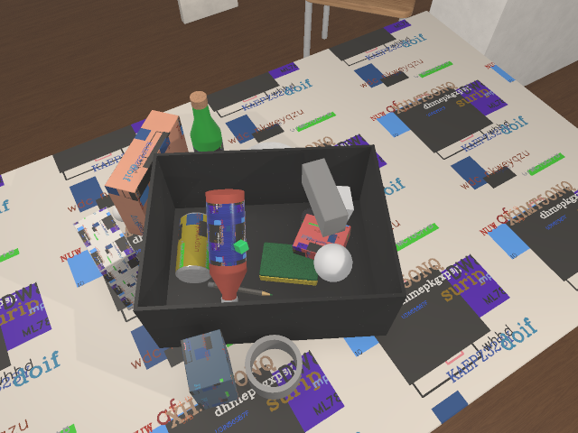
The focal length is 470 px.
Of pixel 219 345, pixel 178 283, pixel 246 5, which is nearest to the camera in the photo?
pixel 219 345

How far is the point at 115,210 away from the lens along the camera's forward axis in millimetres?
931

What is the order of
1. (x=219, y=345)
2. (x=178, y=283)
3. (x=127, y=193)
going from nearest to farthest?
(x=219, y=345) → (x=127, y=193) → (x=178, y=283)

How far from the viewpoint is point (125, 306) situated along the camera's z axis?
0.836 metres

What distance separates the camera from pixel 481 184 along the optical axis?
1018mm

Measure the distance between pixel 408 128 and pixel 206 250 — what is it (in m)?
0.572

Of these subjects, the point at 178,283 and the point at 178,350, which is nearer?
the point at 178,350

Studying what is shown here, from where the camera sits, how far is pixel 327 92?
1176mm

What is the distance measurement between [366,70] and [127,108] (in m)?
1.313

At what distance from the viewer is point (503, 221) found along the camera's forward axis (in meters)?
0.965

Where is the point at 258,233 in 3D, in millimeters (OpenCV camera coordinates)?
(-61, 34, 942)

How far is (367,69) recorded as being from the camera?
4.025 ft

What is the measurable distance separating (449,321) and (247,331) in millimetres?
366

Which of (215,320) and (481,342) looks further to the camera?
(481,342)

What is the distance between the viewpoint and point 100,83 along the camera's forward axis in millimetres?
2226

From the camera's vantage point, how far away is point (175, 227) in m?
0.948

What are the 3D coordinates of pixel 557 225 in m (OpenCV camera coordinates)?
(0.553, 0.018, 0.961)

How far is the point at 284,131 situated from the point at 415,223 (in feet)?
1.231

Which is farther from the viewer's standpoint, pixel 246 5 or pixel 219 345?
pixel 246 5

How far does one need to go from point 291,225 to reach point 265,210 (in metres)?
0.065

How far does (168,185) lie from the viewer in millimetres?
908

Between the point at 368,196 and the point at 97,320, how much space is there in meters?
0.552

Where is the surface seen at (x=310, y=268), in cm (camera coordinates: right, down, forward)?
(4.0, 9.7, 87.0)
